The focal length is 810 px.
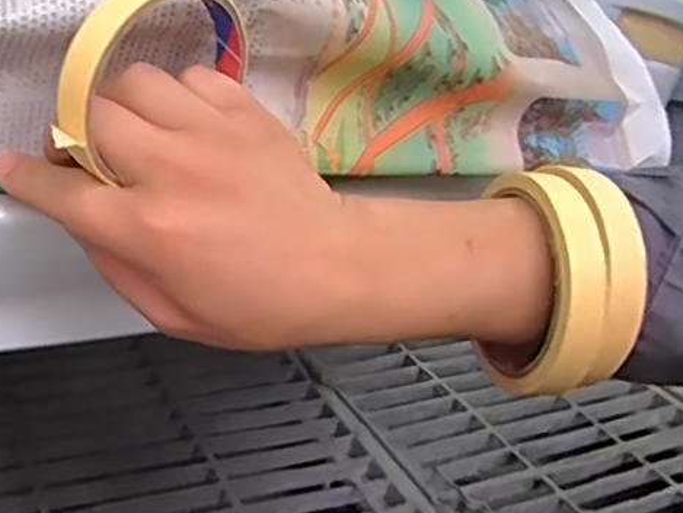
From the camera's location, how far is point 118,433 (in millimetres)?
1050

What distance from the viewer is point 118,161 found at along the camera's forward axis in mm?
290

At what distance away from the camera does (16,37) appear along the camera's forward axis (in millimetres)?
284

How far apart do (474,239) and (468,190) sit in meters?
0.092

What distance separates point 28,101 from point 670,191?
0.899ft

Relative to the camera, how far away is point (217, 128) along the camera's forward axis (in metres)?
0.304

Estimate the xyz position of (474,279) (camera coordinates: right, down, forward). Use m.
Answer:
(0.050, 0.007, 0.339)

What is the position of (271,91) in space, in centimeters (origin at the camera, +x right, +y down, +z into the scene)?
(-3.3, -7.7, 37.2)

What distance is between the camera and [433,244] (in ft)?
1.107

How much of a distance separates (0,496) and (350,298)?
74.6 centimetres

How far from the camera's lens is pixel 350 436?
1.151 metres

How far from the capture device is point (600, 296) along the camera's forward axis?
0.343 m

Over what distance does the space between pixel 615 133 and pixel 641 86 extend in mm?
35

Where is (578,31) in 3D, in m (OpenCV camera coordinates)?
(0.134, -0.131, 0.486)

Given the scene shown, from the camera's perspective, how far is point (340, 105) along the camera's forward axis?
393 millimetres

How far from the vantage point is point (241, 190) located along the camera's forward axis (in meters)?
0.303
